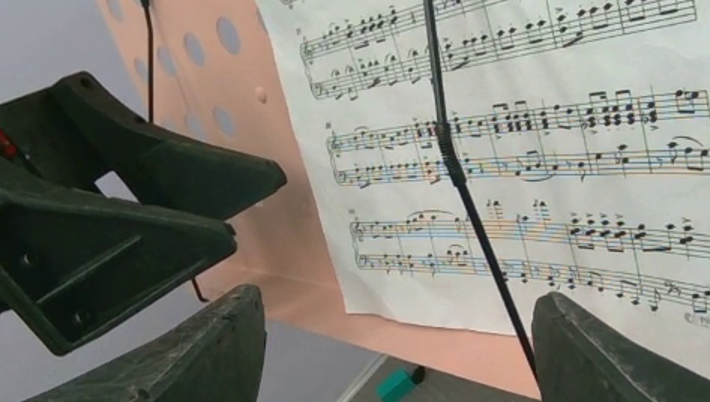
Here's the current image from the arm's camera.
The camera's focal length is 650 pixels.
Input: Who's farther from the camera here, the teal block at [394, 384] or the spot at pixel [279, 59]?
Output: the teal block at [394, 384]
Input: Which is further into the scene, the page at [563, 102] or the spot at pixel [634, 393]?
Output: the page at [563, 102]
Input: Depth estimate for the spot at pixel [11, 72], please.
Output: 76.7 centimeters
Input: At what distance from the camera does the spot at pixel [653, 261] appear?
Output: 18.9 centimeters
Input: So which is further, the spot at pixel [141, 2] or the spot at pixel [476, 365]?
Output: the spot at pixel [141, 2]
Input: How far does the camera sit from the spot at pixel [472, 351]?
Output: 25.3 centimeters
